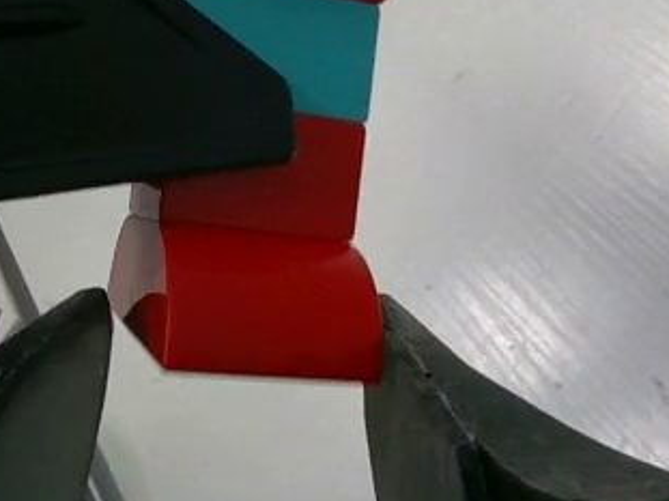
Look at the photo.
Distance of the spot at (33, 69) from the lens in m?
Roughly 0.108 m.

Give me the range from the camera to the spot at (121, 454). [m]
Roughly 0.443 m.

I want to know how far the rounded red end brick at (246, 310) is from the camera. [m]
Roughly 0.118 m.

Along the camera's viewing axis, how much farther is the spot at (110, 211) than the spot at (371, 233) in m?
Roughly 0.117 m.

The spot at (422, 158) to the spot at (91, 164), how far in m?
Roughly 0.250 m.

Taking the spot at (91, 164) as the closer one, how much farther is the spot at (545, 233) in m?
Roughly 0.201 m.

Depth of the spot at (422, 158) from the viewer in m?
Roughly 0.351 m.

